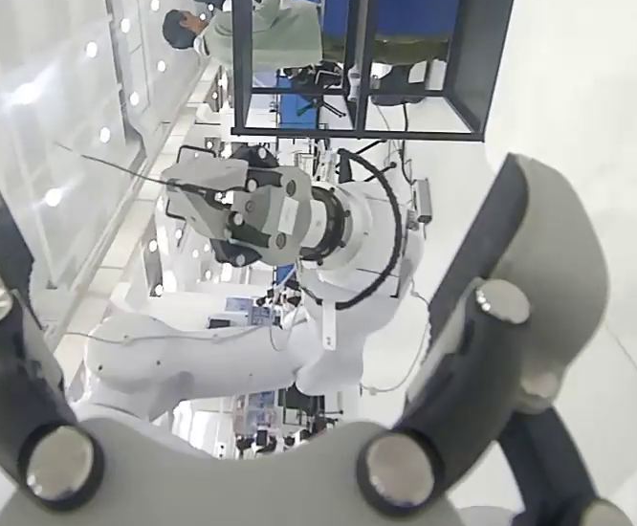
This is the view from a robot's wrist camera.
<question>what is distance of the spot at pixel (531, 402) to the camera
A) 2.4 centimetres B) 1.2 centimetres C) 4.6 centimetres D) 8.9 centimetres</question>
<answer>D)</answer>
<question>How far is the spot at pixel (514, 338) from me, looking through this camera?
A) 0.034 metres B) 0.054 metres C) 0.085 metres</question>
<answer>C)</answer>
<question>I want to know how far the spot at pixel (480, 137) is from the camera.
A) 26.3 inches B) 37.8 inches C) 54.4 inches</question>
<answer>C)</answer>
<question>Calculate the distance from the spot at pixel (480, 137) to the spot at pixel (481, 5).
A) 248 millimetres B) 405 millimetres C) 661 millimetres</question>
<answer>B)</answer>
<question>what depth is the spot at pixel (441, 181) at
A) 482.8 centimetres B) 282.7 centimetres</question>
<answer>B)</answer>
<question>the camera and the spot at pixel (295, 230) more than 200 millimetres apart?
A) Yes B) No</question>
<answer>A)</answer>
